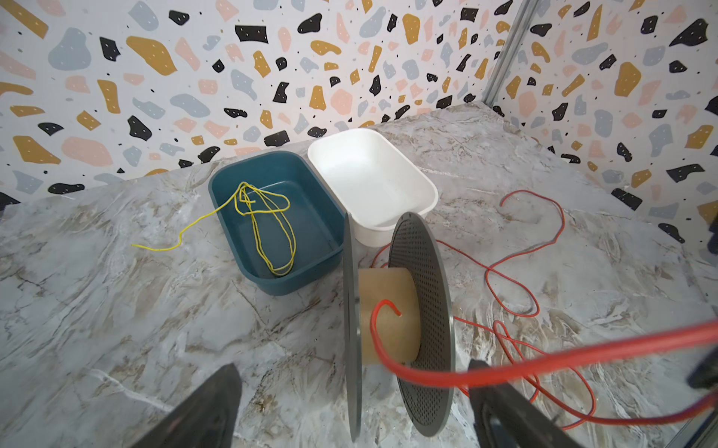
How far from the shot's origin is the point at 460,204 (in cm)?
50.8

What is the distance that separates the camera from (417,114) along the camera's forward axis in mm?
733

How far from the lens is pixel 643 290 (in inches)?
16.45

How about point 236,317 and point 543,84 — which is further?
point 543,84

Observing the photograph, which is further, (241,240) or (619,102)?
(619,102)

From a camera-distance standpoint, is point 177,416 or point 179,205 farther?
point 179,205

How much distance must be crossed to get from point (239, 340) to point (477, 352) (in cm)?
32.2

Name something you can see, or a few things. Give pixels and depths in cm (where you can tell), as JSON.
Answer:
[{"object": "yellow-green wire", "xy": [256, 232]}, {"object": "cardboard core", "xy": [388, 314], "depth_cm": 22.2}, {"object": "cable", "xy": [500, 373]}]

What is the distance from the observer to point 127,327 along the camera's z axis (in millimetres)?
337

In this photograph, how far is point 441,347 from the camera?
18.0 cm

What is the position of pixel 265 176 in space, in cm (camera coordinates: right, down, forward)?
(-17.0, -10.7, 48.0)

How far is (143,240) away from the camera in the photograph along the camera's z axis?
41.4cm

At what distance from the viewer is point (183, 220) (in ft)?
1.455

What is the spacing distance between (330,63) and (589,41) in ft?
1.927

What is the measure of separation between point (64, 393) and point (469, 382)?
1.459 ft

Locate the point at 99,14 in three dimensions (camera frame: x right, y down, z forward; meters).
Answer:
(-0.351, -0.289, 0.349)

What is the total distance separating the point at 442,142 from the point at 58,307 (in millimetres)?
757

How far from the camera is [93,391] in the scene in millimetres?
294
